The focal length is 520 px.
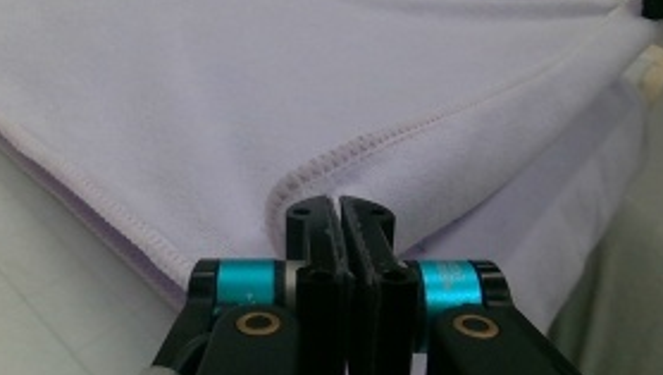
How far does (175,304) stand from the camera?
152 millimetres

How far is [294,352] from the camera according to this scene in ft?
0.211

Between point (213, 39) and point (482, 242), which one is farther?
point (213, 39)

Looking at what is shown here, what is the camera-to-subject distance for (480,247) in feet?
0.604

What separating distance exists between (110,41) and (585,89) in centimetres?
22.6

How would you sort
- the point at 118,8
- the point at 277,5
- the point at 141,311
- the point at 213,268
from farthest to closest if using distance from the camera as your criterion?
the point at 277,5 → the point at 118,8 → the point at 141,311 → the point at 213,268

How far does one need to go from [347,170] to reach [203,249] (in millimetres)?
52

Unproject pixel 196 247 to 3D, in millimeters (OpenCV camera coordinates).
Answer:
(-43, 19, 162)

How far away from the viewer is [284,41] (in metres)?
0.286

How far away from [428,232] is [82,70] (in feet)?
0.536

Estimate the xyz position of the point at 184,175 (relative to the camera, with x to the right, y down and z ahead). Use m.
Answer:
(-0.054, -0.004, 0.187)

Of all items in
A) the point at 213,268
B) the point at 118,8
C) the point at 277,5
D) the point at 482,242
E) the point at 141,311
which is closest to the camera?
the point at 213,268

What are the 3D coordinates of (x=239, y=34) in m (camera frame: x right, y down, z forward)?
(-0.050, -0.081, 0.277)

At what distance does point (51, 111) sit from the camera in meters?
0.198

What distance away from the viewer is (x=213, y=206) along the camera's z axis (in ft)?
0.582

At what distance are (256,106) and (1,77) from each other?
10.7 centimetres

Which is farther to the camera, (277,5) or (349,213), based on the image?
(277,5)

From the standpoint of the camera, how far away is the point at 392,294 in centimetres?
7.8

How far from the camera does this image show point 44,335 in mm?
135

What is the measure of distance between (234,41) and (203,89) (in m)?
0.050

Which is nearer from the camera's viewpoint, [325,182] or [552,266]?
[325,182]

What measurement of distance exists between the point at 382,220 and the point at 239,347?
43mm

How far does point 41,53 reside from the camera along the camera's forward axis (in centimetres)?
22.3
